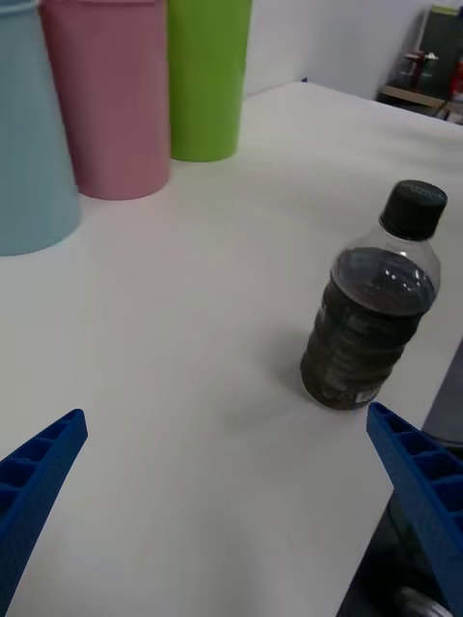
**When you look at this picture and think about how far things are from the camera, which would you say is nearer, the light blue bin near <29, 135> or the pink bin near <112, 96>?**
The light blue bin.

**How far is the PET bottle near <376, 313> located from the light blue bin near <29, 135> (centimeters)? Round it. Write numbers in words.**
Thirty-six centimetres.

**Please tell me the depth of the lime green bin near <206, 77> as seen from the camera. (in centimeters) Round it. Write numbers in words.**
Fifty-three centimetres.

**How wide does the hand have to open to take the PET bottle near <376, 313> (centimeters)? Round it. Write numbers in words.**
Seven centimetres.

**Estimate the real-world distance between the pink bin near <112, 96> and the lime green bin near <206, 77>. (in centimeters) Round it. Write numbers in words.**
Seventeen centimetres.

